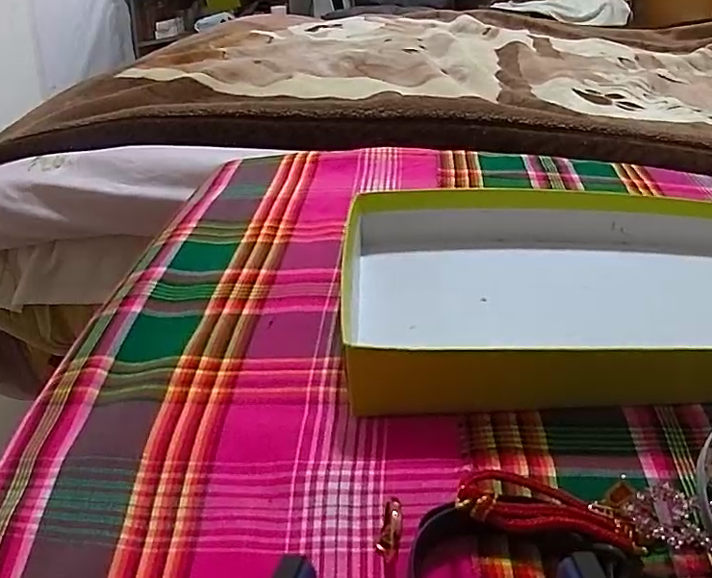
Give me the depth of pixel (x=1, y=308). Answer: approx. 65.3 centimetres
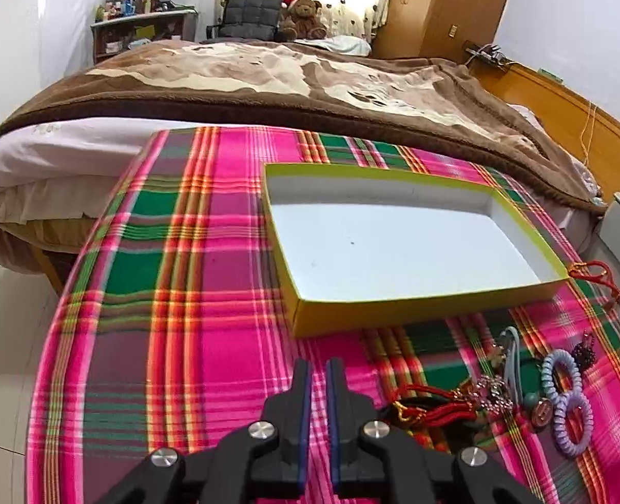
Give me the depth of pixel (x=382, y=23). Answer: approx. 205.2 centimetres
